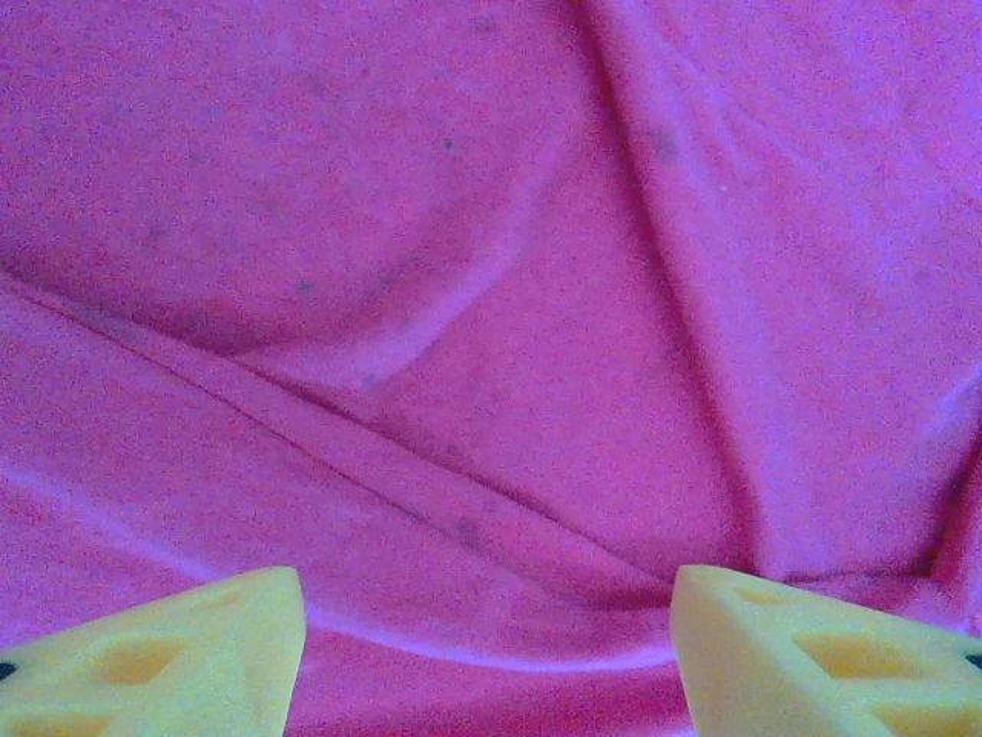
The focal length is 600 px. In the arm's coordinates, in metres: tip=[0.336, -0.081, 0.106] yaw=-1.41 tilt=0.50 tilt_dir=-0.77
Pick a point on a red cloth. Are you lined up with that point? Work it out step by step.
Red cloth: at (485, 315)
Where the gripper would land: (362, 449)
Gap right in the image ≈ 0.037 m
Gap up in the image ≈ 0.037 m
Image right, in the arm's axes = (cos(yaw), sin(yaw)) = (cos(-1.41), sin(-1.41)) = (0.160, -0.987)
Image up, in the arm's axes = (-sin(yaw), cos(yaw)) = (0.987, 0.160)
Move = gap right * image right + gap up * image up = 0.037 * (0.160, -0.987) + 0.037 * (0.987, 0.160) = (0.042, -0.031) m
New position = tip + move = (0.336, -0.081) + (0.042, -0.031) = (0.378, -0.112) m
Length of the move = sqrt(0.042^2 + (-0.031)^2) = 0.052 m
Lined up (within 0.02 m)? 0.052 >= 0.02, so no
